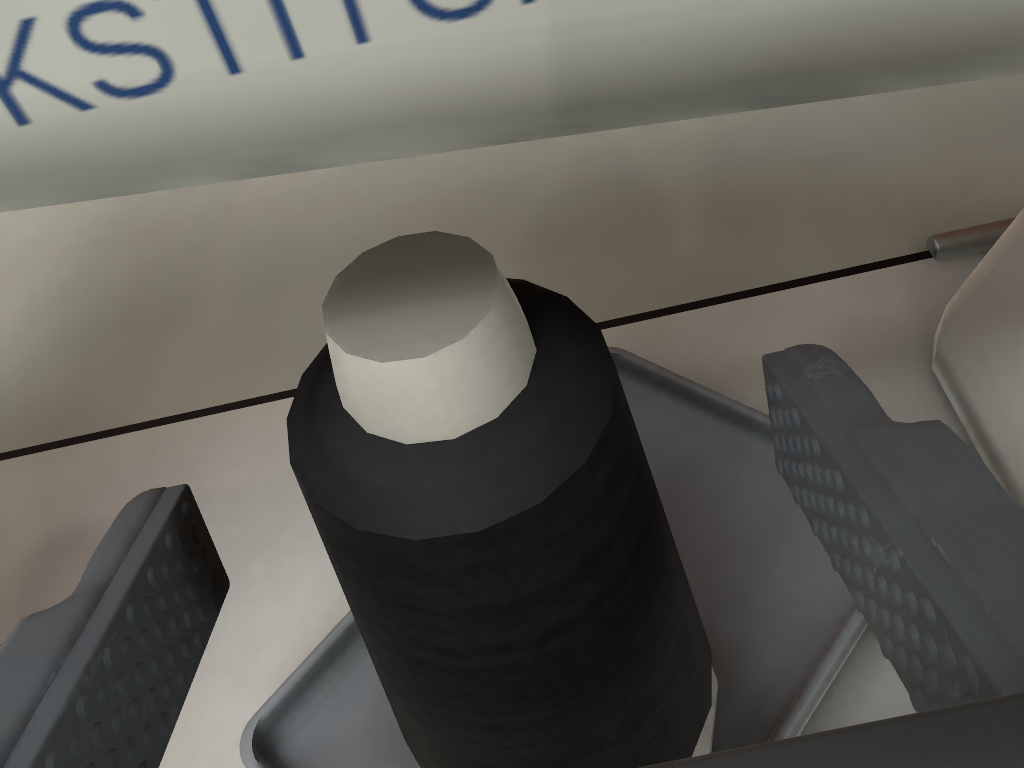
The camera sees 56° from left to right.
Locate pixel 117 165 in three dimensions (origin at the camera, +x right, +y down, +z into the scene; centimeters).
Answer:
(-2.9, -1.6, 7.2)

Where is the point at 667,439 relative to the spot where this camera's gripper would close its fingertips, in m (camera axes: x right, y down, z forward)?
(0.042, -0.001, 0.082)

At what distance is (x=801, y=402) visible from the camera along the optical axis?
12.9 cm

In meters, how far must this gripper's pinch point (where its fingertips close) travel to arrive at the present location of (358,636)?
0.080

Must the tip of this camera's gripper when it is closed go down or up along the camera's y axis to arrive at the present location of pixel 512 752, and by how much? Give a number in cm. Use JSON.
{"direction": "down", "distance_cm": 4.1}

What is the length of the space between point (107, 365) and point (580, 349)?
0.717 feet

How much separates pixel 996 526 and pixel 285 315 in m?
0.233

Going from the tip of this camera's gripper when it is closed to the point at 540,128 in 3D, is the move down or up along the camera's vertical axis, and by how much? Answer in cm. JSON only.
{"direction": "up", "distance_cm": 3.4}

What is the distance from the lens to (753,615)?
202 millimetres

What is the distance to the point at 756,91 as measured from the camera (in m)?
0.074

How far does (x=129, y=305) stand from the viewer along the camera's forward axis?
1.024 ft

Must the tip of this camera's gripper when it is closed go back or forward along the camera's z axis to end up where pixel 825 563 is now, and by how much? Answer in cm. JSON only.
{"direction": "forward", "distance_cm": 5.4}

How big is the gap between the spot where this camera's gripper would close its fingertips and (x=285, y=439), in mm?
123

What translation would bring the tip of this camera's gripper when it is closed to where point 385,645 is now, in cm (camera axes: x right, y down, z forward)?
(-1.3, 2.3, -1.6)

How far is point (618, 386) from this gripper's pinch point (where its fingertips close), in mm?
38

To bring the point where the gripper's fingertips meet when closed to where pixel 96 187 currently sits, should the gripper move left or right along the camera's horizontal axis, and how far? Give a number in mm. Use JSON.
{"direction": "left", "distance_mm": 27}

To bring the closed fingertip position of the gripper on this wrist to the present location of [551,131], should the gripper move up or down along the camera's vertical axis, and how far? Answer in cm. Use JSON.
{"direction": "up", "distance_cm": 3.4}

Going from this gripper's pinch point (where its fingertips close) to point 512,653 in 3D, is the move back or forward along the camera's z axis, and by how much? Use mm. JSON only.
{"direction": "back", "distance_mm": 25}

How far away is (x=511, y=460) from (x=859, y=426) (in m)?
0.043

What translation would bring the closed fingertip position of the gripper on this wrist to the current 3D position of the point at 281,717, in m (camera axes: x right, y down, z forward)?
(-0.044, 0.056, 0.052)
